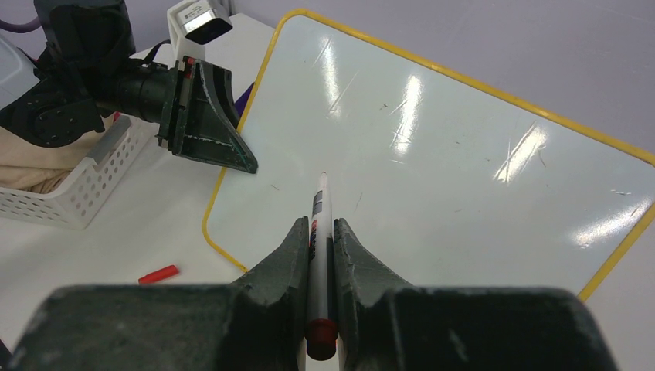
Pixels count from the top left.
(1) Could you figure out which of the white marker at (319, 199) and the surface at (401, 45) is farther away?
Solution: The surface at (401, 45)
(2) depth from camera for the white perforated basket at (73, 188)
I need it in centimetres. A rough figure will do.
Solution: 38 cm
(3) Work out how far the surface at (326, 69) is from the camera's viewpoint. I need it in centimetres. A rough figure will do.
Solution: 32 cm
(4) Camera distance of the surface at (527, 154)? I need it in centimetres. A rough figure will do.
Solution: 26 cm
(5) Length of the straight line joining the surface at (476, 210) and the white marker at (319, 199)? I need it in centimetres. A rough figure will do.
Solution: 16 cm
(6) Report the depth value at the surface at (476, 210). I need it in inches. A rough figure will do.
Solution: 11 in
